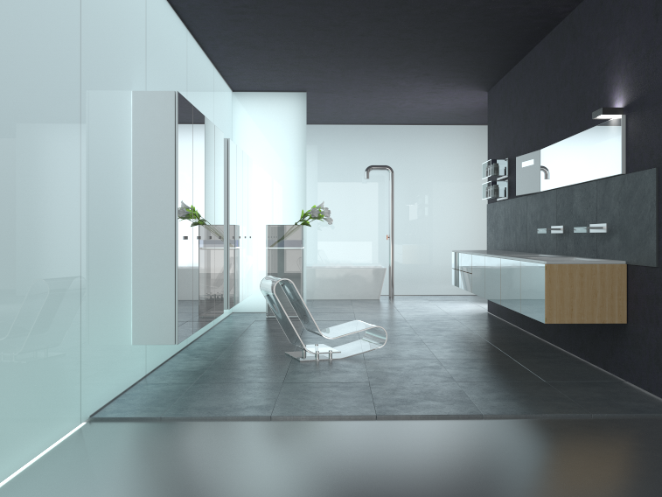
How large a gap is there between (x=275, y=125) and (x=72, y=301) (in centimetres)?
837

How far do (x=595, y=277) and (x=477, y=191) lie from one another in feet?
34.2

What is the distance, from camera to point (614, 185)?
7.10 m

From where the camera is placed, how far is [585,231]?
7369 millimetres

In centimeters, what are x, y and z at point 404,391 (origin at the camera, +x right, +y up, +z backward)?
(62, -120, -652)

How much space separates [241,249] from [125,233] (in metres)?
4.77

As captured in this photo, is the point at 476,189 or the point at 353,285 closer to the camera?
the point at 353,285

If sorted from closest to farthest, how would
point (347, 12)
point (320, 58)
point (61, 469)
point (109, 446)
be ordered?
point (61, 469), point (109, 446), point (347, 12), point (320, 58)

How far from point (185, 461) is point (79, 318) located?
4.74ft

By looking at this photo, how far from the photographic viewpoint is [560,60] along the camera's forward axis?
8895mm

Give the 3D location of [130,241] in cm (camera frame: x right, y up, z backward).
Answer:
(-173, 6, -679)

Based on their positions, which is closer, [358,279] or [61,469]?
[61,469]

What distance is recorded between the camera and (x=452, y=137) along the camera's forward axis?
17068mm

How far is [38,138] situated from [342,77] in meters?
7.89

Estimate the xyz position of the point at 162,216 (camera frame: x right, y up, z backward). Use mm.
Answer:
(-1470, 279, -6818)

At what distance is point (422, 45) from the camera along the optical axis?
9.99m

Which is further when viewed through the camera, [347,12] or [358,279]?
[358,279]

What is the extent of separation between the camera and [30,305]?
459 cm

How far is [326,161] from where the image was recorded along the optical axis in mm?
17095

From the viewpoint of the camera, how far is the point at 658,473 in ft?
14.0

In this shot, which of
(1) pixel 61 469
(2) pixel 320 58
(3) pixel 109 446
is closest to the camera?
(1) pixel 61 469

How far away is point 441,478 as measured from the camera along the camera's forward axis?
4.25 metres

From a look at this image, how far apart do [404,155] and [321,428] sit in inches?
483
